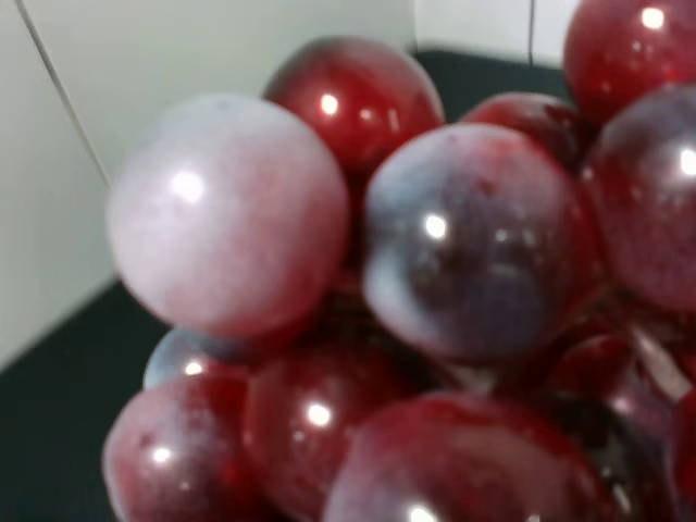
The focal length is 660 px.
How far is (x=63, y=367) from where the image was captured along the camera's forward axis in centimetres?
43.8

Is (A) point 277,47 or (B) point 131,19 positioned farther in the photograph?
(A) point 277,47

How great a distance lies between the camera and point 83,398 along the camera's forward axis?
0.416 metres

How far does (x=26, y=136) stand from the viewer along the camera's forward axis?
427 mm

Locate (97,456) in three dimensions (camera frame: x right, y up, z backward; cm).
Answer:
(-14.8, -11.0, -38.5)

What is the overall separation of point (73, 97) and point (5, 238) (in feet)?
0.342

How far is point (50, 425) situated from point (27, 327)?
4.06 inches

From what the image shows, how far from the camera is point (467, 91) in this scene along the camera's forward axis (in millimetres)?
637

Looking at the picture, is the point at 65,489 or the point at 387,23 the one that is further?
the point at 387,23

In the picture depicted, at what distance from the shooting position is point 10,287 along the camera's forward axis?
0.457 meters

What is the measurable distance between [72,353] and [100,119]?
16.4cm

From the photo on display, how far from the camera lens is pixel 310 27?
0.609 m

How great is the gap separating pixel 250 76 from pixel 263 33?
38 millimetres

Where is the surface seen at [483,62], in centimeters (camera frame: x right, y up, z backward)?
(13.1, 20.6, -67.4)

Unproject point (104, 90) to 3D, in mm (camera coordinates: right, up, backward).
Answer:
(-173, 121, -463)

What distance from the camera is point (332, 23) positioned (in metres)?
0.631

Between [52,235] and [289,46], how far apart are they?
265 mm

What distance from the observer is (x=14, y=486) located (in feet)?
1.239

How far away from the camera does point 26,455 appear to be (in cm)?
39.1

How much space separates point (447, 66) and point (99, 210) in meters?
0.376

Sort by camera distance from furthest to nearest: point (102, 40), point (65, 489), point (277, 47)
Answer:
point (277, 47) > point (102, 40) > point (65, 489)

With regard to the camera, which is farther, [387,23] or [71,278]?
[387,23]

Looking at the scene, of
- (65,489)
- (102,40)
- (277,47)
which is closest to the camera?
(65,489)
